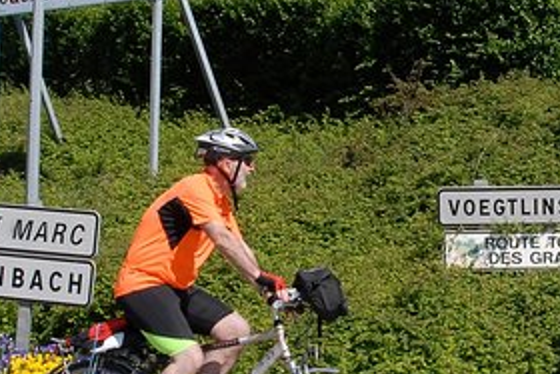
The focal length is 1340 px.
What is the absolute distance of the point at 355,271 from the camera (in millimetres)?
10134

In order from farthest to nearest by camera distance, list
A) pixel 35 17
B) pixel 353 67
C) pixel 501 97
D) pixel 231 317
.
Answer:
pixel 353 67 → pixel 501 97 → pixel 35 17 → pixel 231 317

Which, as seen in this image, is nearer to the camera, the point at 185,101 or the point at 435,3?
the point at 435,3

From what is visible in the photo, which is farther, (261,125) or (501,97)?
(261,125)

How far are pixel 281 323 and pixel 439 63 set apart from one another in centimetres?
919

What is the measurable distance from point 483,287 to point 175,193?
11.2 ft

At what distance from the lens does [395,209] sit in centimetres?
1159

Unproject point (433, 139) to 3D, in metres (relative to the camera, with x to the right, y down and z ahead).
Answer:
(1.47, -0.46, 12.87)

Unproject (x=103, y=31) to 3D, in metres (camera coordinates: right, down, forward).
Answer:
(-2.69, -2.39, 20.72)

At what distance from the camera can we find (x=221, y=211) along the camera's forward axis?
6.63 meters

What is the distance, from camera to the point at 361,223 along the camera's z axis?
1152 cm

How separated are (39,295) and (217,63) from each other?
10.2 metres

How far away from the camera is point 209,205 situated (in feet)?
21.4

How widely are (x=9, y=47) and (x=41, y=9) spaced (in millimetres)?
12304

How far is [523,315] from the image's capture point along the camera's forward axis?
8961mm

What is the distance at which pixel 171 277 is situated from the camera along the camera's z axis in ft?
21.7

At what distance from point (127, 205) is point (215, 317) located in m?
6.25

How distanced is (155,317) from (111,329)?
1.09 ft

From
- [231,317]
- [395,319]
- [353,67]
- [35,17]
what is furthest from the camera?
[353,67]

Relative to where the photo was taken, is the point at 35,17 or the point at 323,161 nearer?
the point at 35,17

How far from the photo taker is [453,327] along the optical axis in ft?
28.3

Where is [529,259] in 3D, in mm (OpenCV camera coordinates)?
(1797, 524, 9603)

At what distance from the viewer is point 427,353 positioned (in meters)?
8.41
